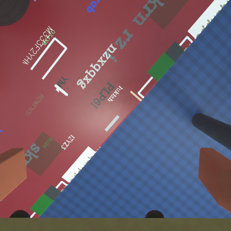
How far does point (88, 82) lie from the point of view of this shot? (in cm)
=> 26.4 cm
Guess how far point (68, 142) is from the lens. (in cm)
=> 28.2 cm
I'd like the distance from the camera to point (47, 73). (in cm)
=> 26.6 cm
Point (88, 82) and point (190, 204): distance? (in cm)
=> 121.0 cm
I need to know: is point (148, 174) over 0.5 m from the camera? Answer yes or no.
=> yes
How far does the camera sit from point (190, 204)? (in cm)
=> 116.6 cm
